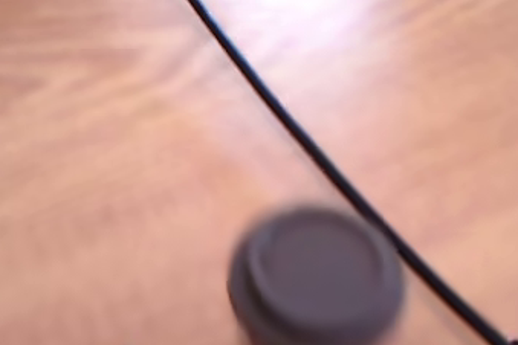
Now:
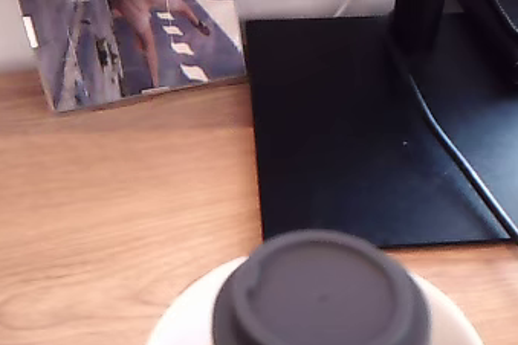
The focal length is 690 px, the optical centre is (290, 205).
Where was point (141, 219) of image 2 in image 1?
out of view
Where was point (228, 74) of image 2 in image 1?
out of view
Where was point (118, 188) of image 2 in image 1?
out of view
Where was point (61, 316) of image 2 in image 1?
out of view
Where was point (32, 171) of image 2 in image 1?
out of view
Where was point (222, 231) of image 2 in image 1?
out of view
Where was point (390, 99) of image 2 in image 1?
out of view
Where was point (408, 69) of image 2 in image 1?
out of view
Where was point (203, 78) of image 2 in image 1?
out of view
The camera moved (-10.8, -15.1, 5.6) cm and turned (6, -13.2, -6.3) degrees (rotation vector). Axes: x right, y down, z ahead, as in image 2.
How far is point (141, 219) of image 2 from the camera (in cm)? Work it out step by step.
In image 1: out of view, so can't triangulate
Depth by eye ~ 31.6 cm
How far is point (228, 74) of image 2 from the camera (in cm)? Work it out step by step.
In image 1: out of view, so can't triangulate
Depth by eye ~ 38.9 cm
